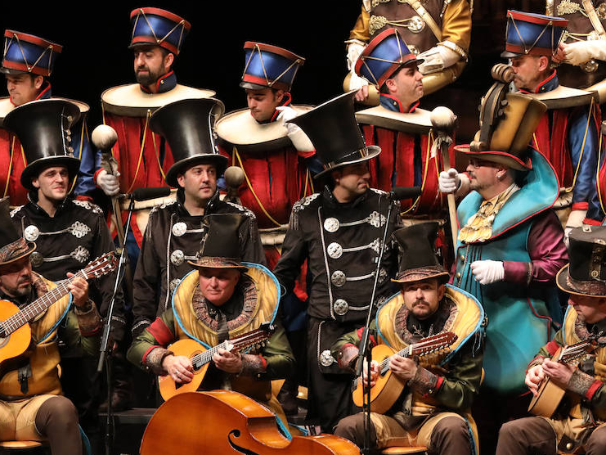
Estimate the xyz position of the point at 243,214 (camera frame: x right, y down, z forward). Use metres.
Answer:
(-0.28, -0.06, 14.49)

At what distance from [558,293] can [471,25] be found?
306 cm

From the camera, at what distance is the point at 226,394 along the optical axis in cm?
1270

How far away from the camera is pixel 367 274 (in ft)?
47.0

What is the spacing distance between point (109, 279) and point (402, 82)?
5.94 feet

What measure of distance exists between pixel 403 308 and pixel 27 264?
185cm

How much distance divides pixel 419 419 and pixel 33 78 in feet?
14.4

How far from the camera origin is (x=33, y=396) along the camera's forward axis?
14.1 metres

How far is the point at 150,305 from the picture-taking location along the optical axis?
1474 cm

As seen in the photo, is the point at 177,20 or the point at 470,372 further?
the point at 177,20

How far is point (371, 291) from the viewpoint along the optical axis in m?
14.3

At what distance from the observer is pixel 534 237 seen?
46.7 ft

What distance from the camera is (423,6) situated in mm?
16625

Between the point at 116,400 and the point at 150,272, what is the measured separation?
4.65 ft

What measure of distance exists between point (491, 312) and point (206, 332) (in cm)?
133

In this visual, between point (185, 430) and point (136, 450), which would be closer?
point (185, 430)

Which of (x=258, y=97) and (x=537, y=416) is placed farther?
(x=258, y=97)

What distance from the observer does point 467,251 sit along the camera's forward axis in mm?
14444

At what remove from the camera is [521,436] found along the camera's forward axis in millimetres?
12622

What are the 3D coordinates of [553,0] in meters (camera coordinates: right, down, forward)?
(1.32, -1.20, 16.64)

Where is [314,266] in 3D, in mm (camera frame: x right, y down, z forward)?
(53, 179, 14492)
